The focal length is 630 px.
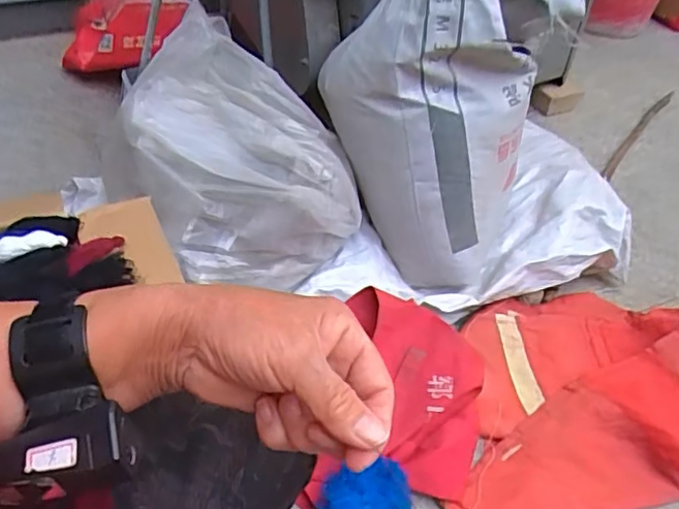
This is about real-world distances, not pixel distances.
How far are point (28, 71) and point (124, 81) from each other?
0.263 m

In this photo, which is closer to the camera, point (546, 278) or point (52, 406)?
point (52, 406)

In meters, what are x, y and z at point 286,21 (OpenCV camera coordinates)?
(-0.088, -0.389, 1.040)

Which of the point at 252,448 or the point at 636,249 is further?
the point at 636,249

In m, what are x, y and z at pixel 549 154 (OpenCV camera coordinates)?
(0.408, -0.196, 1.253)

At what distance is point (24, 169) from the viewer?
1107 millimetres

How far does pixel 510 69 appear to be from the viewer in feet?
2.977

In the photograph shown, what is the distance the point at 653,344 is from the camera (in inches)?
40.21

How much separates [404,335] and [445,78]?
362 mm

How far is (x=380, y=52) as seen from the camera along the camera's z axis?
2.836ft

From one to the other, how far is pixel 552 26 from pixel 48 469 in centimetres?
91.5

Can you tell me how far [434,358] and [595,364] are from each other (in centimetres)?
29.5

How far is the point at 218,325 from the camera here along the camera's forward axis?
29.0 cm

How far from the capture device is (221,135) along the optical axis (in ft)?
2.854

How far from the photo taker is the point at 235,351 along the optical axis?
0.286 m

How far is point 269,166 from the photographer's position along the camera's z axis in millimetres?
876

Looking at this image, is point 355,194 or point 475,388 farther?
point 355,194

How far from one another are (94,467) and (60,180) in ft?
2.981

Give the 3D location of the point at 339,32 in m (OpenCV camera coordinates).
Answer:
(-0.001, -0.375, 1.060)

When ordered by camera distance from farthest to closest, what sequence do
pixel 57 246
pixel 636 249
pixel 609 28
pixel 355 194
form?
pixel 609 28, pixel 636 249, pixel 355 194, pixel 57 246

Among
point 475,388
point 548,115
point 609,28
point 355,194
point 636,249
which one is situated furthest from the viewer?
point 609,28

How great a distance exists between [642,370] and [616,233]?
236 mm

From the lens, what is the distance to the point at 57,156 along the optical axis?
3.707ft
